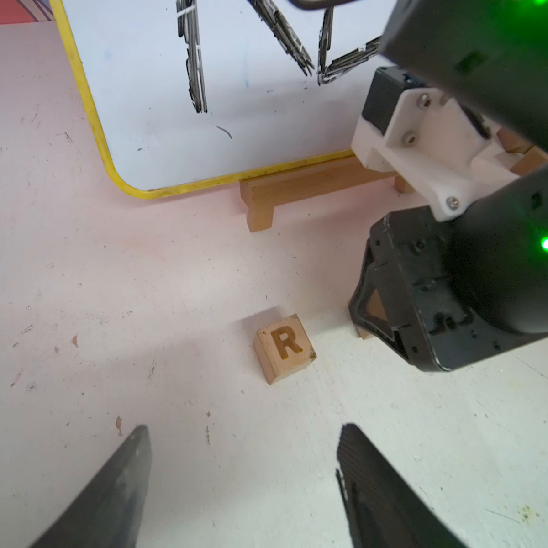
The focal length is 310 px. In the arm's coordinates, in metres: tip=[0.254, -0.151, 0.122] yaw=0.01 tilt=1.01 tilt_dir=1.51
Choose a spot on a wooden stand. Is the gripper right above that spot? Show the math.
Wooden stand: pixel (297, 184)
Going straight down, the gripper lands at: (226, 454)
Gap right in the picture ≈ 0.044 m
Gap up in the picture ≈ 0.155 m
Picture right, in the arm's axes = (cos(yaw), sin(yaw)) = (cos(0.01), sin(0.01)) = (1.000, 0.010)
Picture up, in the arm's axes = (-sin(yaw), cos(yaw)) = (-0.010, 1.000)
Move = gap right · picture right + gap up · picture up = 0.044 · (1.000, 0.010) + 0.155 · (-0.010, 1.000) = (0.042, 0.155) m
Target = tip + move = (0.254, -0.151) + (0.042, 0.155) = (0.296, 0.004) m
Length of the move = √(0.042² + 0.155²) = 0.161 m
Lined up (within 0.02 m)? 0.161 ≥ 0.02, so no
